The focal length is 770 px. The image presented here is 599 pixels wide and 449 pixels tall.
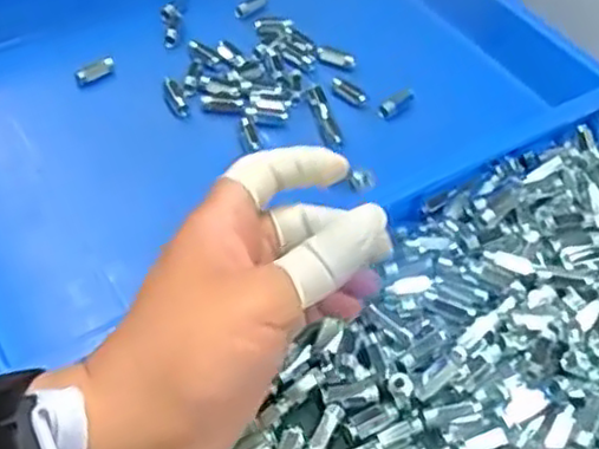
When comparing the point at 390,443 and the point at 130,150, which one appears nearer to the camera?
the point at 390,443

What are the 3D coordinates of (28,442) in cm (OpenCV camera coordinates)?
(-8.9, 7.2, 25.3)

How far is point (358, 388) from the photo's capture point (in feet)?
1.272

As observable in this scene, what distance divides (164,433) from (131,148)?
26.4cm

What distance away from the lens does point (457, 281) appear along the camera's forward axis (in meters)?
0.409

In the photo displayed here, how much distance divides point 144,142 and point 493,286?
9.16 inches

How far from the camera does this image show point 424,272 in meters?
0.421

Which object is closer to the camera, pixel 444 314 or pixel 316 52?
pixel 444 314

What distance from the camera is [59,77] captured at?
50.6 cm

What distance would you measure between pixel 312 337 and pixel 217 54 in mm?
232

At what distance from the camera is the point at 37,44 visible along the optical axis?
1.729 feet

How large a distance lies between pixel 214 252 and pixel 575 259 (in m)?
0.215

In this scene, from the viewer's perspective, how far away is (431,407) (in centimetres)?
38.4

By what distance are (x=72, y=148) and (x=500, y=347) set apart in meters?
0.279

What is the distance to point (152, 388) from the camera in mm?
259

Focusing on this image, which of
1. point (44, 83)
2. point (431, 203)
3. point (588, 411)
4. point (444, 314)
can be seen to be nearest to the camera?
point (588, 411)

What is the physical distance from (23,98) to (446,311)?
0.985ft

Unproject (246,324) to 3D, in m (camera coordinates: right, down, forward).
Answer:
(-0.018, 0.034, 0.267)

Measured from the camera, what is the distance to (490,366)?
15.14 inches

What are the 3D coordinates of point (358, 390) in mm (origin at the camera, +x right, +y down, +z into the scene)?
(29, 81, 387)

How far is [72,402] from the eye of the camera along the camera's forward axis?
26.0cm

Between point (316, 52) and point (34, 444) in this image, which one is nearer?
point (34, 444)

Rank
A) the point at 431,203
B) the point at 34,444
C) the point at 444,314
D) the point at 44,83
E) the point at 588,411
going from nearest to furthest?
the point at 34,444 → the point at 588,411 → the point at 444,314 → the point at 431,203 → the point at 44,83
